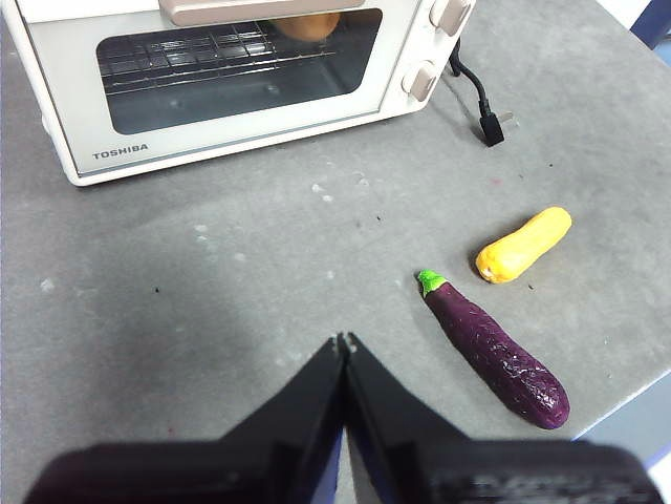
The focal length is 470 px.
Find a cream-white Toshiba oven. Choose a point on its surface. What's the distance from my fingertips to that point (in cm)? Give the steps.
Where the fingertips would meet: at (347, 367), depth ~ 12.3 cm
Cream-white Toshiba oven: at (238, 93), depth ~ 39.9 cm
Ahead = object depth - fingertip depth = 39.9 - 12.3 = 27.6 cm
Right of the fingertips ~ -8.8 cm
Down from the fingertips ~ -16.2 cm
Distance = sqrt(ahead**2 + right**2 + down**2) = sqrt(27.6**2 + (-8.8)**2 + (-16.2)**2) = 33.2 cm
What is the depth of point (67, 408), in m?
0.33
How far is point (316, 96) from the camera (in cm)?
43.8
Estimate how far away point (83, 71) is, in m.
0.31
